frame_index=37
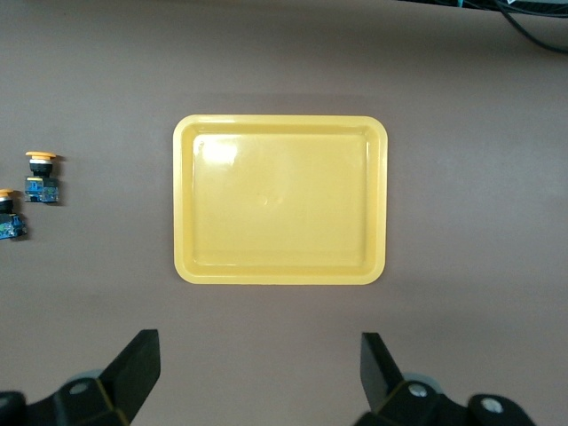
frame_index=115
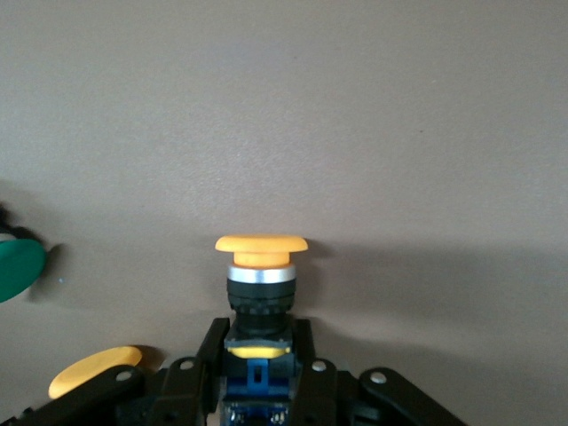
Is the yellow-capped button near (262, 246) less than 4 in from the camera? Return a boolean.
False
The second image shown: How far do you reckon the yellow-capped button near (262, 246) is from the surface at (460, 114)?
Roughly 4 in.
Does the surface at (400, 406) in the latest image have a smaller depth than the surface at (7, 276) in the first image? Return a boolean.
True
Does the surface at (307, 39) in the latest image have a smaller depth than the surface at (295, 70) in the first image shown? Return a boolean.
True
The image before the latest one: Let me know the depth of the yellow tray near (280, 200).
Roughly 22 in.
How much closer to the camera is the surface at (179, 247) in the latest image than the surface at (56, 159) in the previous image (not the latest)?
15 in.
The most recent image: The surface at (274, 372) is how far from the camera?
Roughly 5 in.
